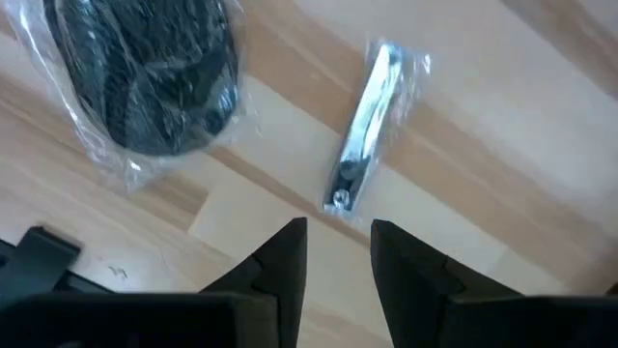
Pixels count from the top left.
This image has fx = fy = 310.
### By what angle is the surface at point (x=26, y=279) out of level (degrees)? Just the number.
4

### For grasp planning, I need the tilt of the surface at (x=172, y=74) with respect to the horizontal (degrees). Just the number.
6

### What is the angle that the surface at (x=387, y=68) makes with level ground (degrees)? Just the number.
18

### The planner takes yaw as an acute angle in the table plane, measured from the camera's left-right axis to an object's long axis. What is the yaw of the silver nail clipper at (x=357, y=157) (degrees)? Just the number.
74

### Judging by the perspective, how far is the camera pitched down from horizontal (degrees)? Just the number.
73

